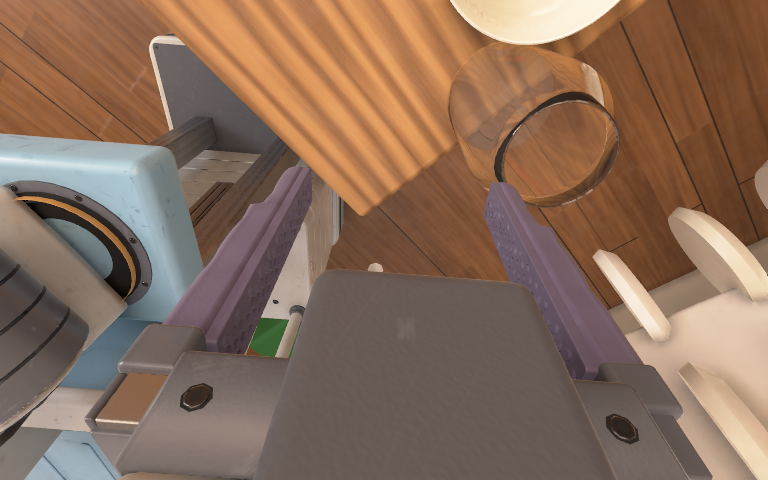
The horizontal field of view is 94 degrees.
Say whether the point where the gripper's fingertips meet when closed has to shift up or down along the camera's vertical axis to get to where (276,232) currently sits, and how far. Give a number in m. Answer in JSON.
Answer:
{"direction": "down", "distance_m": 0.020}

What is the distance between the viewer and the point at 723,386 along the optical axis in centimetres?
62.9

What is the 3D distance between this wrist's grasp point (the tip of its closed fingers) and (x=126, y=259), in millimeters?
258

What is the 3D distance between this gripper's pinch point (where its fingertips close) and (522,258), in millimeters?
68

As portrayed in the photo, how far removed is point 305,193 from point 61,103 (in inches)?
69.73

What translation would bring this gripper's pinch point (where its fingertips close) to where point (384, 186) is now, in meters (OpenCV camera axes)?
(-0.006, -0.074, 0.482)

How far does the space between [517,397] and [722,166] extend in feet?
6.26

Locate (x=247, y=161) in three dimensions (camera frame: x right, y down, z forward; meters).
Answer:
(-0.436, -0.251, 1.151)

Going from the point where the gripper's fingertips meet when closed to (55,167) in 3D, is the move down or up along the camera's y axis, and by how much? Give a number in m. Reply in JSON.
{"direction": "up", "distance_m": 0.031}

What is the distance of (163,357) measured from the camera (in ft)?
0.23

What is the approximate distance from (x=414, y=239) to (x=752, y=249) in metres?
1.47

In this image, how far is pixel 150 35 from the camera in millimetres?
1226

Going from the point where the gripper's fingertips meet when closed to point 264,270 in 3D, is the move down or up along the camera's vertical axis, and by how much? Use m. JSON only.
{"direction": "down", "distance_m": 0.032}

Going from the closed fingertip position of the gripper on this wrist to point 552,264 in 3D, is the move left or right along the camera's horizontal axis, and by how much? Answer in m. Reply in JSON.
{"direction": "right", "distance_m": 0.044}

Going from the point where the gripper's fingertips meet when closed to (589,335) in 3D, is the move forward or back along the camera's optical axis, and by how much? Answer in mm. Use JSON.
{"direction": "back", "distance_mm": 80}

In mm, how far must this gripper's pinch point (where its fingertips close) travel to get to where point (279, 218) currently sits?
63

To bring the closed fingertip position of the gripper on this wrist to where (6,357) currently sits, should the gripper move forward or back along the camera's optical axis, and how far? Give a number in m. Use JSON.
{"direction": "forward", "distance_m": 0.041}

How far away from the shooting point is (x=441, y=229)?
1.61 metres

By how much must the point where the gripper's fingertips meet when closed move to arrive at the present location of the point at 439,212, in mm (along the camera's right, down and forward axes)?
(233, -97, 1392)

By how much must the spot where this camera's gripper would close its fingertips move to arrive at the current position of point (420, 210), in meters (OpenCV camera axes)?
(0.151, -0.105, 1.390)
